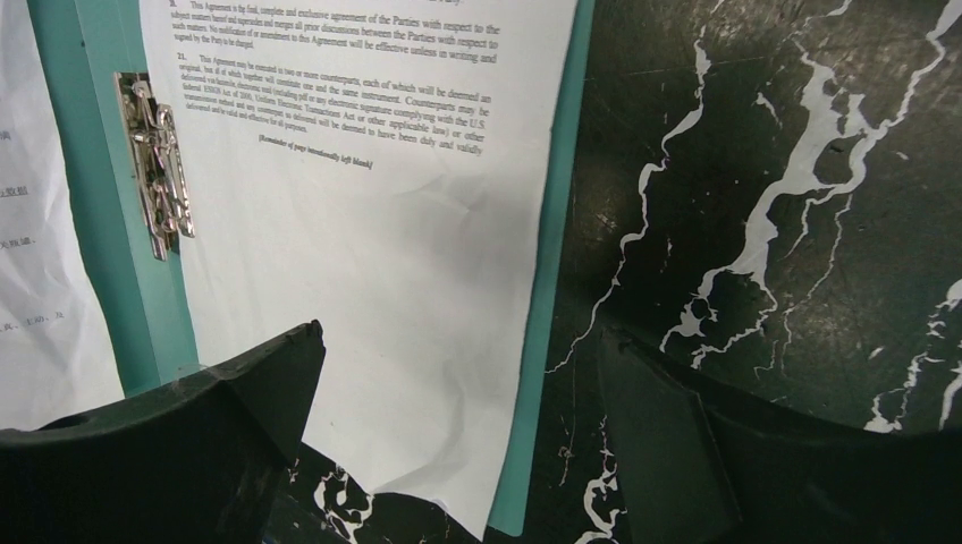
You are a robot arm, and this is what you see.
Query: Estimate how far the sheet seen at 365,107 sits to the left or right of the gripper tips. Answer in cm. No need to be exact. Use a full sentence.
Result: Taken left-right from the claw, the sheet seen at 365,107 is located 4 centimeters left.
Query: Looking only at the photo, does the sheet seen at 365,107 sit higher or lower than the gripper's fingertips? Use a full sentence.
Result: In the photo, the sheet seen at 365,107 appears higher than the gripper's fingertips.
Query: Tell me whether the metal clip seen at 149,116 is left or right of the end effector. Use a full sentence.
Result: Measured against the claw, the metal clip seen at 149,116 lies left.
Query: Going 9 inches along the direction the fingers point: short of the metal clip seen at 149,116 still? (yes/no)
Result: no
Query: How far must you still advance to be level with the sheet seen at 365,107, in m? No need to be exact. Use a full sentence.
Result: Looking down the gripper's axis, the fingertips are behind the sheet seen at 365,107 by 0.09 meters.
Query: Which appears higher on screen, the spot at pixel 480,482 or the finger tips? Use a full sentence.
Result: The finger tips are higher in the picture.
